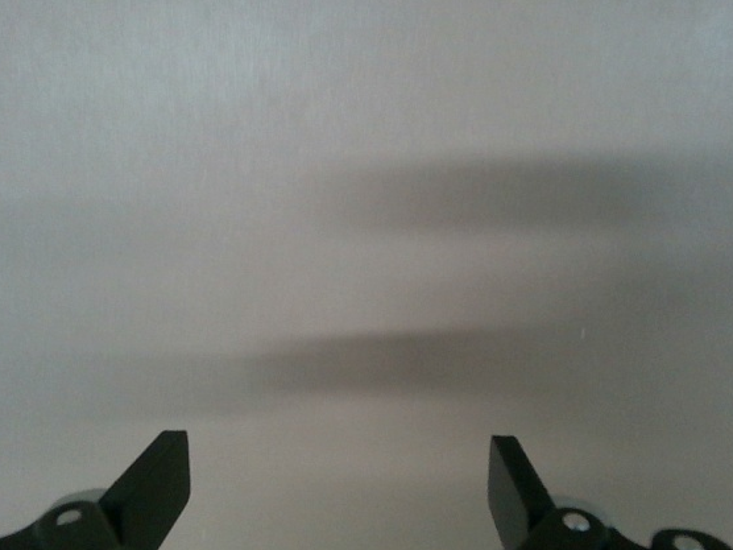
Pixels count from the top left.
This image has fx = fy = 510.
### Distance of the spot at pixel [359, 356] from the lens?
(A) 43.2 cm (B) 8.0 cm (C) 14.0 cm (D) 24.6 cm
(D)

### Looking at this photo, what's the depth of the spot at pixel [637, 278]?
(A) 23.0 cm (B) 16.2 cm
(A)

### What depth does the camera see the spot at pixel [227, 114] at?
(A) 10.8 cm (B) 21.6 cm (C) 43.5 cm
(B)

